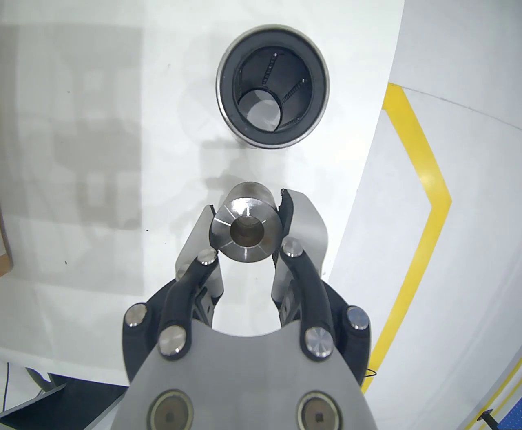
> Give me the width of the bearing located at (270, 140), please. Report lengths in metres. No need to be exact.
0.05 m wide.
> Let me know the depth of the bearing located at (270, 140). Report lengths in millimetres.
About 91 mm.
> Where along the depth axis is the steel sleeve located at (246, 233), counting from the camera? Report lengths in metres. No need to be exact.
Its depth is about 0.10 m.
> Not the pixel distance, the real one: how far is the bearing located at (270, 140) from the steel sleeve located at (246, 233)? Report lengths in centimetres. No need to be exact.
It comes to 5 cm.
